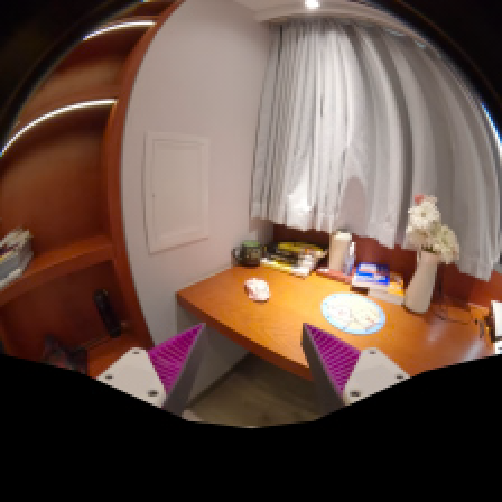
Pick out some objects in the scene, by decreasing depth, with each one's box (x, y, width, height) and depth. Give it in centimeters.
- dark green mug: [233, 240, 31, 27]; 80.4 cm
- book stack: [260, 242, 67, 36]; 78.5 cm
- white bottle: [327, 231, 25, 40]; 70.7 cm
- white bottle: [343, 242, 13, 34]; 69.3 cm
- book stack: [352, 262, 38, 29]; 65.6 cm
- crumpled pink white cloth: [244, 278, 27, 22]; 59.8 cm
- book stack: [368, 271, 38, 34]; 54.7 cm
- round blue white placemat: [320, 294, 65, 42]; 50.5 cm

